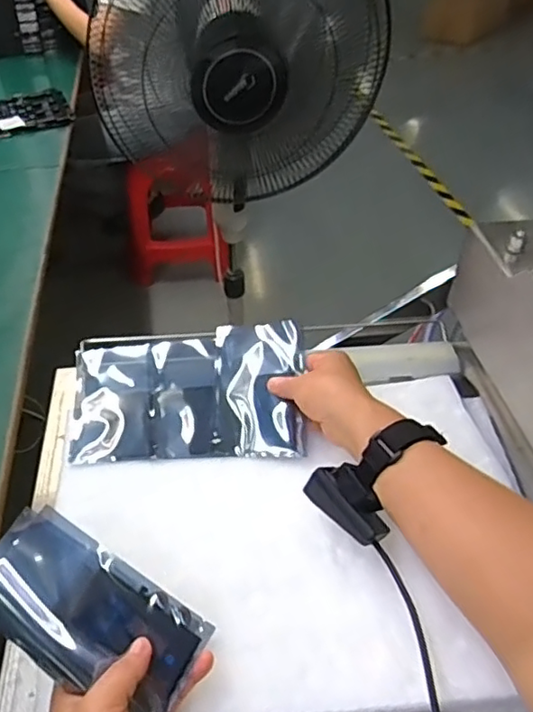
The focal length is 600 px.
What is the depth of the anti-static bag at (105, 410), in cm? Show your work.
Edges: (110, 342), (110, 463)
Actual size ~ 12.8 cm
Size in the image = 463 - 342 = 121 px
Distance = focal length * actual size / size in the image = 600 * 12.8 / 121 = 63.5 cm
